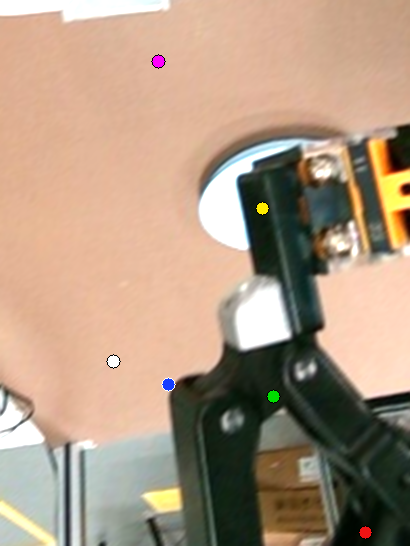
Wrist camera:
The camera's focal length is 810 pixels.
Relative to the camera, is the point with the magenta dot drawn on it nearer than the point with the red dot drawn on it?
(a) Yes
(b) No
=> b
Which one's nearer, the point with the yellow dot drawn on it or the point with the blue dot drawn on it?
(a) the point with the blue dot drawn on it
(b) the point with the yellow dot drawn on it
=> b
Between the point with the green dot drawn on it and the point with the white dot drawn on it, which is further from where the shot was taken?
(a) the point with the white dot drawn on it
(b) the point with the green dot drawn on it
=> a
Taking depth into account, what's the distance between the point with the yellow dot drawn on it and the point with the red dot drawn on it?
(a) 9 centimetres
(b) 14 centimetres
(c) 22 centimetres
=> a
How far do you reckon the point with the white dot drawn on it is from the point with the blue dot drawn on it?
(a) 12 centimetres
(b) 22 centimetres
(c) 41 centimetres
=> a
